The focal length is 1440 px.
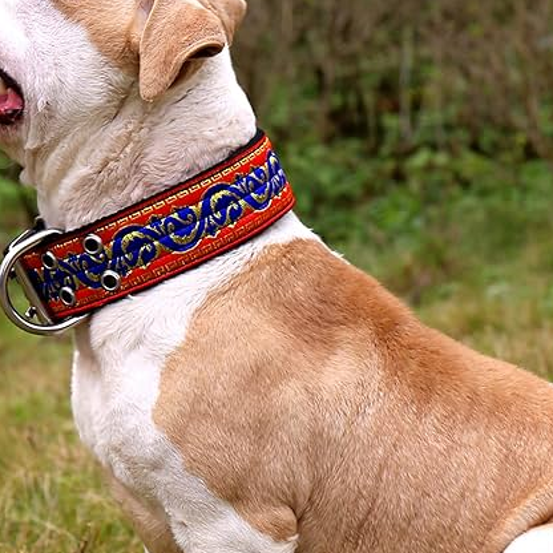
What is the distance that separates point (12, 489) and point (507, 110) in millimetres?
5347

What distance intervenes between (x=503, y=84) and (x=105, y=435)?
6474 millimetres

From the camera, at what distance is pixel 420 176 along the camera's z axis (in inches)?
359

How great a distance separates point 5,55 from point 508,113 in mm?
6385

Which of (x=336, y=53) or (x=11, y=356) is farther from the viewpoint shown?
(x=336, y=53)

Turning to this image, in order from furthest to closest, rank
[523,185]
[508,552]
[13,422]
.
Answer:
[523,185] → [13,422] → [508,552]

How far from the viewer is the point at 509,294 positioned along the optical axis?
7.47 meters

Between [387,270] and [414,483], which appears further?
[387,270]

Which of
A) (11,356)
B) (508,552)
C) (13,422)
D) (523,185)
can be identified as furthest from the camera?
(523,185)

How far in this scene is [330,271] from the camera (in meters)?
3.18

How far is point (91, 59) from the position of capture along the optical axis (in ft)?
10.1

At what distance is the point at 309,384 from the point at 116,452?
1.39 feet

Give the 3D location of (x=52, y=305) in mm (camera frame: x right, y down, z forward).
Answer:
(-490, 63, 3151)

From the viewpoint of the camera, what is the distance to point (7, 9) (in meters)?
3.10

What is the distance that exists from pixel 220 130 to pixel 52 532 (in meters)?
1.64

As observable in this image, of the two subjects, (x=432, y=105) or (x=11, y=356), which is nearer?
(x=11, y=356)

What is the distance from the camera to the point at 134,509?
3.06 metres

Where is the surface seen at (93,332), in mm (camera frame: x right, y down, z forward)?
(-390, 120, 3067)

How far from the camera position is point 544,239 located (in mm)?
8287

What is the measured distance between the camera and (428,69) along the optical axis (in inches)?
367

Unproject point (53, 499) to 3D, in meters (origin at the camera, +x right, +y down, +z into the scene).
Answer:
(-0.70, 0.70, 4.51)

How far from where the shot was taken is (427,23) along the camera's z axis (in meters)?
9.34

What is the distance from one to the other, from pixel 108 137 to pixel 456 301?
4.54 metres
